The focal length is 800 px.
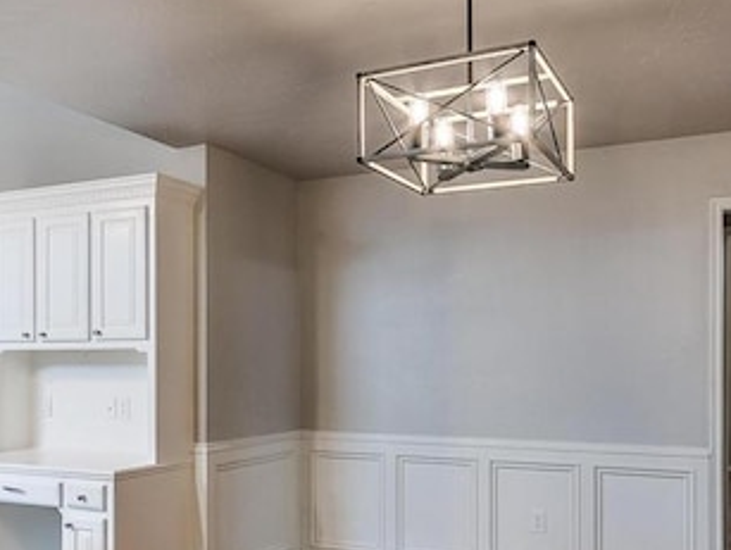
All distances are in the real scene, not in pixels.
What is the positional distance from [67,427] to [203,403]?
37.9 inches

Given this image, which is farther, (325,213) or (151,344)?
(325,213)

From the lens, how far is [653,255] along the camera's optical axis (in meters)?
4.41

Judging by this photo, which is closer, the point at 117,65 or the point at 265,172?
the point at 117,65

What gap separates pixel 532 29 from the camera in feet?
10.0

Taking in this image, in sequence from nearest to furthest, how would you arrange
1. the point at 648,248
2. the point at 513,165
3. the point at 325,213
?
the point at 513,165
the point at 648,248
the point at 325,213

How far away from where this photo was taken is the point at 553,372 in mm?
4569

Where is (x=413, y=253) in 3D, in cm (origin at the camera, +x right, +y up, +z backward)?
(30, 13, -502)

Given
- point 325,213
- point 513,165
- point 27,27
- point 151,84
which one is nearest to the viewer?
point 513,165

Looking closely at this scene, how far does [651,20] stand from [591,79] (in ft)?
1.96

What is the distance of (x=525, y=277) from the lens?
4697mm

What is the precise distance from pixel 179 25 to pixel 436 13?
0.95 m

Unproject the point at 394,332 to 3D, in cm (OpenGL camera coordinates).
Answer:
(18, -37, -504)

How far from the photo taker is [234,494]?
4591 millimetres

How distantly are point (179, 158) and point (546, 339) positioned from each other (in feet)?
7.79

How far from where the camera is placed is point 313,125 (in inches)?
166

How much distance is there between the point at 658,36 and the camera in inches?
122

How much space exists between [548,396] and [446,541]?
3.62 feet

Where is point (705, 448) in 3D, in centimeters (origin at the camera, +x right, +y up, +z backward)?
(182, -93, -418)

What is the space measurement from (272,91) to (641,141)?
210cm

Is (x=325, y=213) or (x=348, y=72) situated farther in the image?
(x=325, y=213)

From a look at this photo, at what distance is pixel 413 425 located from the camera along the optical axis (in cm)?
493

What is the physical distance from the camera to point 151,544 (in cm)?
405
